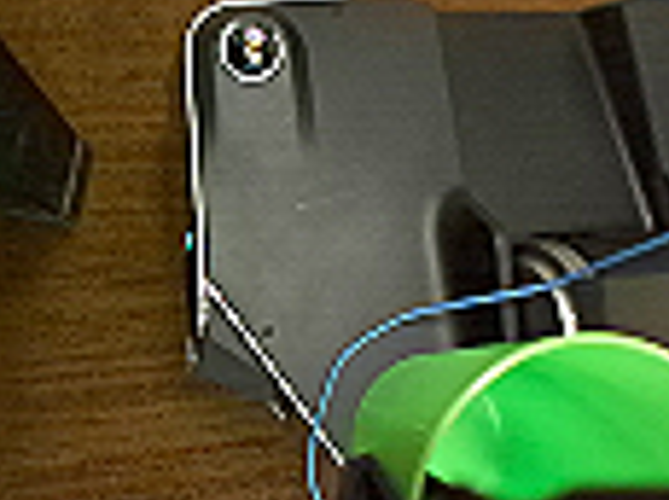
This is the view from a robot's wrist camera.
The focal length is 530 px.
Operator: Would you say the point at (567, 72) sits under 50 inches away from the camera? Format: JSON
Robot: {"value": true}
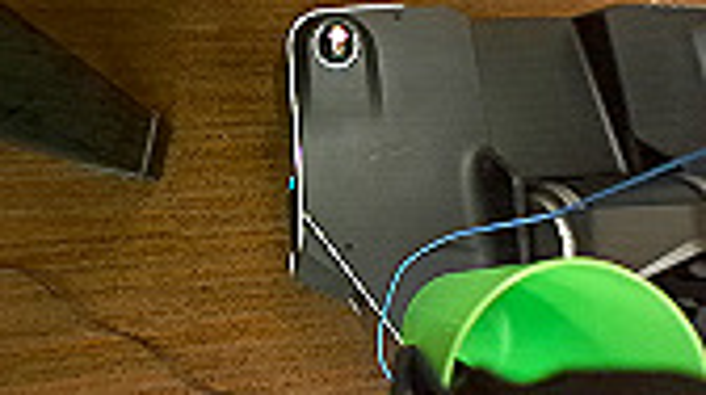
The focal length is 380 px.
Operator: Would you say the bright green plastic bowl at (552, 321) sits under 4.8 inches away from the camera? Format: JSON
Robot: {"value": false}
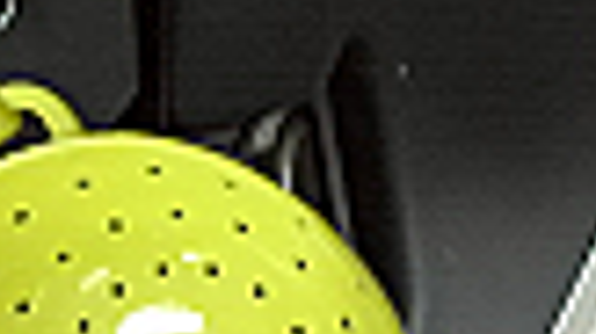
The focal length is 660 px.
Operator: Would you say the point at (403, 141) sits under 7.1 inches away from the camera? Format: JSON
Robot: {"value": false}
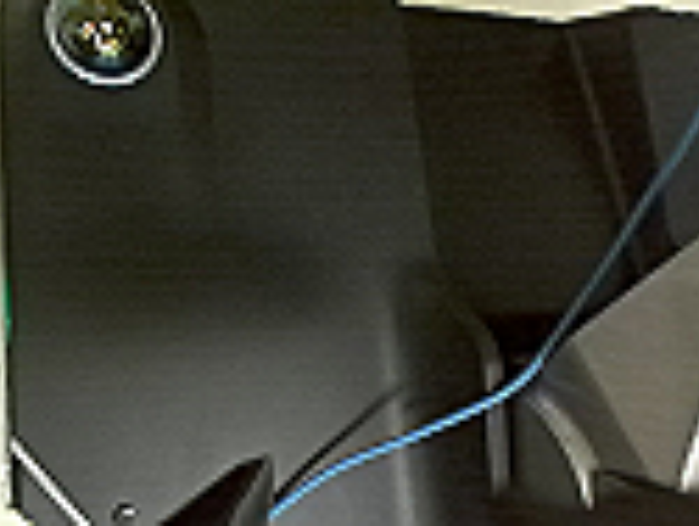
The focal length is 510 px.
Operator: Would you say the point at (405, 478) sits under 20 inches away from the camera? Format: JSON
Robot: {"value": true}
